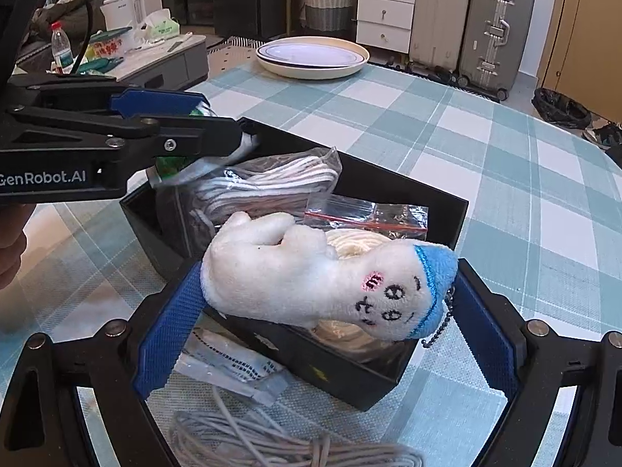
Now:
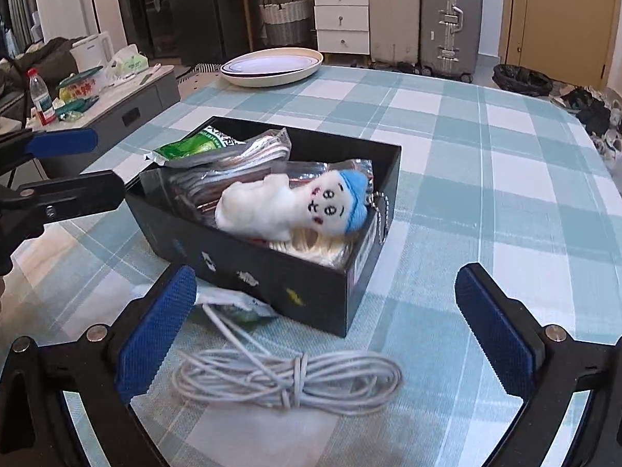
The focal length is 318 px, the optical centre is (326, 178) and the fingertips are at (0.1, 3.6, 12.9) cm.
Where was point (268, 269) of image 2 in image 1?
[293, 345]
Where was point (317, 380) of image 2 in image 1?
out of view
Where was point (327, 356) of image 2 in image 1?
[350, 447]
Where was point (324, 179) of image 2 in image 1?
[389, 262]
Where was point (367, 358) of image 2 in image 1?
[392, 453]
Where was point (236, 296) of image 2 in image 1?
[248, 355]
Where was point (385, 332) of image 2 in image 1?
[411, 407]
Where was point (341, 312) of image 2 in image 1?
[374, 400]
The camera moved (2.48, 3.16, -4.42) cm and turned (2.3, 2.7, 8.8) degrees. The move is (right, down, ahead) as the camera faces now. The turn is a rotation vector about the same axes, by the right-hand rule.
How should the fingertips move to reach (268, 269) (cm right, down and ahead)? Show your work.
Same point in image 1: (293, 345)
Lens distortion: too large to triangulate
Depth by eye: about 16.5 cm
Right of the camera: about -3.1 cm
Down from the camera: about 4.9 cm
Offset = (right, down, depth) - fingertips = (-3.1, 4.9, 16.5) - (0.1, 3.6, 12.9) = (-3.2, 1.3, 3.6) cm
Is that point where the fingertips would close? no
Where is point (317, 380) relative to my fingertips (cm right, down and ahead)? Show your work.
Same point in image 1: out of view, so can't triangulate
Depth by eye: about 14.0 cm
Right of the camera: about -0.5 cm
Down from the camera: about 10.4 cm
Offset = (right, down, depth) - fingertips = (-0.5, 10.4, 14.0) - (0.1, 3.6, 12.9) = (-0.6, 6.8, 1.1) cm
Is that point where the fingertips would close? no
